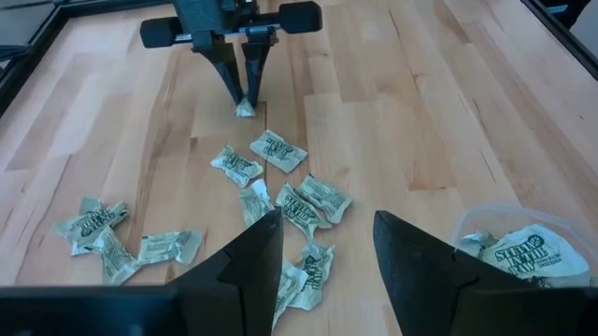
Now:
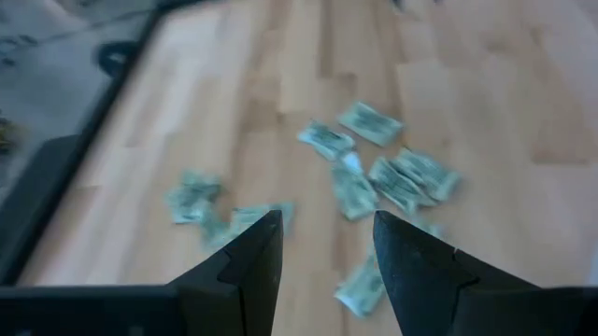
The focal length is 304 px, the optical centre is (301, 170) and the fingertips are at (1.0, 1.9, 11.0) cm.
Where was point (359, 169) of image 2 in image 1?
[266, 195]
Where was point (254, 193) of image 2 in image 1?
[162, 221]
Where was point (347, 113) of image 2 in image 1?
[257, 140]
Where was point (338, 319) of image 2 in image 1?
out of view
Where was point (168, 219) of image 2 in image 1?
[65, 251]
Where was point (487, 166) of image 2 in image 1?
[374, 193]
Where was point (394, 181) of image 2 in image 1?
[297, 206]
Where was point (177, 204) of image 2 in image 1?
[76, 234]
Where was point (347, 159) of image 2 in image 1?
[256, 185]
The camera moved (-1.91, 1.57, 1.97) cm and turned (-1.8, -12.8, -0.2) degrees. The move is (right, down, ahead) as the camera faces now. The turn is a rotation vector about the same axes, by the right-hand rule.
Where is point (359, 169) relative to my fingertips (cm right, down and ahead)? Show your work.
In image 1: (266, 195)
Lens distortion: small
Corrected for the turn = (266, 195) rotated by (1.8, 12.8, 0.2) degrees = (334, 185)
Parallax in x = 334 - 359 = -25 px
Pixels from centre = 334 - 301 = 33 px
Depth = (focal length * move right - pixels from centre * move ahead) / parallax = (304 * (-1.91) - 33 * 1.97) / (-25) = (-580.64 - 65.01) / (-25) = -645.65 / (-25) = 25.8 cm
Right of the camera = (x - centre x) * depth / focal length = (359 - 301) * 25.8 / 304 = 4.9 cm
Down from the camera = (y - centre y) * depth / focal length = (169 - 170) * 25.8 / 304 = -0.1 cm
Offset = (right, down, depth) - fingertips = (4.9, -0.1, 25.8) - (1.0, 1.9, 11.0) = (3.9, -2.0, 14.8) cm
If I closed now, would that point be between the fingertips? no
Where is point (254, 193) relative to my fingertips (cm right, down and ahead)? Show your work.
In image 1: (162, 221)
Lens distortion: small
Corrected for the turn = (162, 221) rotated by (1.8, 12.8, 0.2) degrees = (238, 208)
Parallax in x = 238 - 254 = -16 px
Pixels from centre = 238 - 301 = -63 px
Depth = (focal length * move right - pixels from centre * move ahead) / parallax = (304 * (-1.91) - (-63) * 1.97) / (-16) = (-580.64 - (-124.11)) / (-16) = -456.53 / (-16) = 28.5 cm
Right of the camera = (x - centre x) * depth / focal length = (254 - 301) * 28.5 / 304 = -4.4 cm
Down from the camera = (y - centre y) * depth / focal length = (193 - 170) * 28.5 / 304 = 2.2 cm
Offset = (right, down, depth) - fingertips = (-4.4, 2.2, 28.5) - (1.0, 1.9, 11.0) = (-5.4, 0.3, 17.5) cm
If I closed now, would that point be between the fingertips? no
